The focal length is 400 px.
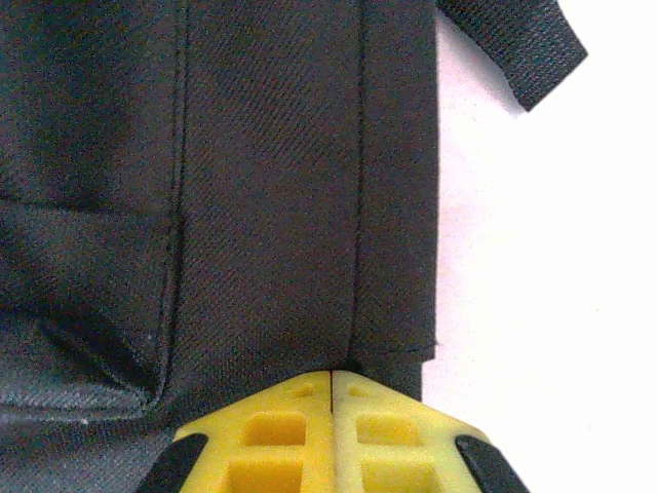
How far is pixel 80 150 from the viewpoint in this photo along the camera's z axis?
0.338 ft

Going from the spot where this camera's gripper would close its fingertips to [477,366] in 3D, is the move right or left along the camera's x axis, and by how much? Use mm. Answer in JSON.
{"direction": "right", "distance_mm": 51}

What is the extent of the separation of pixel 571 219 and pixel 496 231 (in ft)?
0.078

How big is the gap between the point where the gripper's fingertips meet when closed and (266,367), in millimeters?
19

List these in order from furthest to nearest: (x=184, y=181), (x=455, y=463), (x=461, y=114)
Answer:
1. (x=461, y=114)
2. (x=184, y=181)
3. (x=455, y=463)

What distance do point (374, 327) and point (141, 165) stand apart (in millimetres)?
73

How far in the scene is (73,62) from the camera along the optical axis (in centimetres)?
10.3

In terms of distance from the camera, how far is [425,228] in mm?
110

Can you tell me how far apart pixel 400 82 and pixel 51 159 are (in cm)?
9.3

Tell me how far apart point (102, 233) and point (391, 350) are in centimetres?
8.1

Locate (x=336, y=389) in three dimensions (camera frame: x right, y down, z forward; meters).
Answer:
(0.002, 0.028, 0.080)

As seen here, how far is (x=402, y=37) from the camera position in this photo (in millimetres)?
105

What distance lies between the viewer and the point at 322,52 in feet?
0.330

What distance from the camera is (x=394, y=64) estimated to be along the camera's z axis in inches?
4.14

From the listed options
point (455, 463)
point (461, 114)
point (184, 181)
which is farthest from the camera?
point (461, 114)

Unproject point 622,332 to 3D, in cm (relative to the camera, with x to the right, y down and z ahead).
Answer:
(9.8, 2.8, 13.2)

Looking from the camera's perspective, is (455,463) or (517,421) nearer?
(455,463)

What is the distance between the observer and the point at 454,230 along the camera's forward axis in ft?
0.440

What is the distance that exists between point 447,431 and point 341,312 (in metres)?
0.045

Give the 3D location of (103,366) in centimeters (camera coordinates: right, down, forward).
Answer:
(-5.6, 3.0, 10.1)

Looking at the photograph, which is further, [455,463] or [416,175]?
[416,175]

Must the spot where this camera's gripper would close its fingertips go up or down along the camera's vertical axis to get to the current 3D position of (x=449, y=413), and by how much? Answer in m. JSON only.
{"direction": "down", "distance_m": 0.025}

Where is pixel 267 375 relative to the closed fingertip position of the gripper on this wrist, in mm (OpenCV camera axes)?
(-17, 0, 10)

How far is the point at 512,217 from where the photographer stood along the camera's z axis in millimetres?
132

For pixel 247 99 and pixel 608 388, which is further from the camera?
pixel 608 388

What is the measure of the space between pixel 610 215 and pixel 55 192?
0.163 m

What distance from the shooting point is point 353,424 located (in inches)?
2.66
